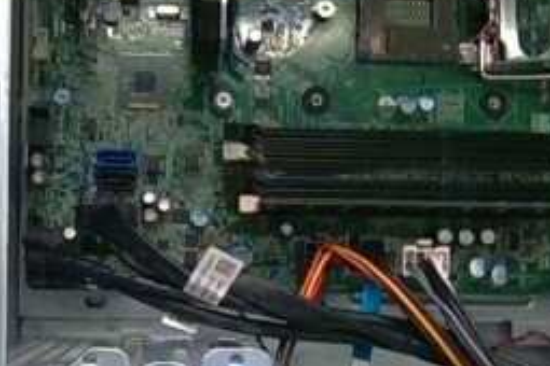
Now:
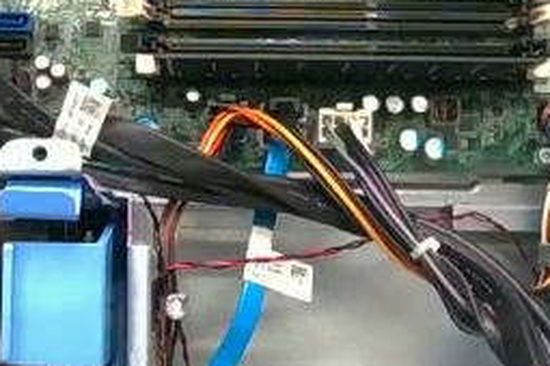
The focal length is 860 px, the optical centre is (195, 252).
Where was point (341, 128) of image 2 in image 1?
[423, 263]
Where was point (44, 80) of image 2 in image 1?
[151, 213]
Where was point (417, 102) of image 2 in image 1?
[485, 234]
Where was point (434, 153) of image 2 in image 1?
[499, 279]
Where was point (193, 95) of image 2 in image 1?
[286, 228]
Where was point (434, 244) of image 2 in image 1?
out of view
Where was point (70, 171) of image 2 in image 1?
out of view
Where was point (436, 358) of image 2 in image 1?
out of view
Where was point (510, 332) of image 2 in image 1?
out of view
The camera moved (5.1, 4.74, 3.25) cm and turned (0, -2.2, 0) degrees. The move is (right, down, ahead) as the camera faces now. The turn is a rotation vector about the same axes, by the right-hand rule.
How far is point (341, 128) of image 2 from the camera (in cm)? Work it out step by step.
In image 1: (423, 263)
Lens distortion: small
With the camera's turn undone = (423, 263) rotated by (0, 2.2, 0) degrees = (459, 263)
Disparity in y = 263 - 128 = 135 px
Pixels from centre = 263 - 252 = 11 px
Depth = (focal length × move down - pixels from centre × move ahead) / disparity = (860 × 4.74 - 11 × 3.25) / 135 = (4076.4 - 35.75) / 135 = 4040.65 / 135 = 29.9 cm
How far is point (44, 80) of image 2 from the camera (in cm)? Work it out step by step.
In image 1: (151, 213)
Lens distortion: small
With the camera's turn undone = (151, 213) rotated by (0, 2.2, 0) degrees = (184, 213)
Disparity in x = 184 - 44 = 140 px
Pixels from centre = 184 - 195 = -11 px
Depth = (focal length × move right - pixels from centre × move ahead) / disparity = (860 × 5.1 - (-11) × 3.25) / 140 = (4386 - (-35.75)) / 140 = 4421.75 / 140 = 31.6 cm
